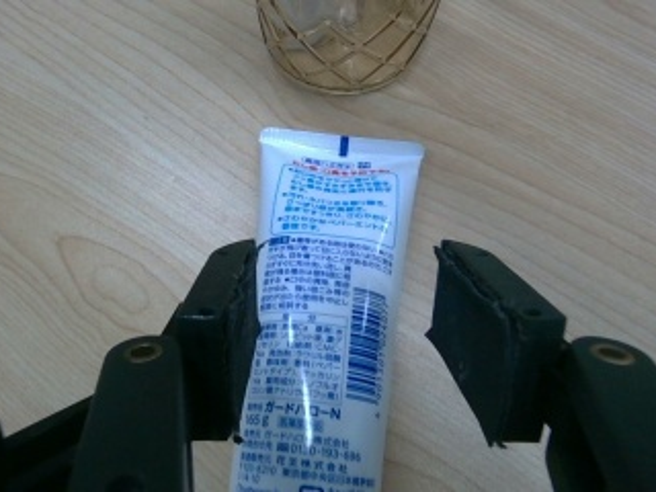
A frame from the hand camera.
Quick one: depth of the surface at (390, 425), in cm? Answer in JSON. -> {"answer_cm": 14.5}
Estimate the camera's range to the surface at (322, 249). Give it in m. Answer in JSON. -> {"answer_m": 0.136}
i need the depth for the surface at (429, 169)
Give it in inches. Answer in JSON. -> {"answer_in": 6.9}
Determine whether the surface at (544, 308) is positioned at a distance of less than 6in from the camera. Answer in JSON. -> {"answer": true}
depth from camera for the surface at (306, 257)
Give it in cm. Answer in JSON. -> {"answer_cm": 13.5}
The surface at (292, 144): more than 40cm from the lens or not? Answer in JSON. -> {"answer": false}
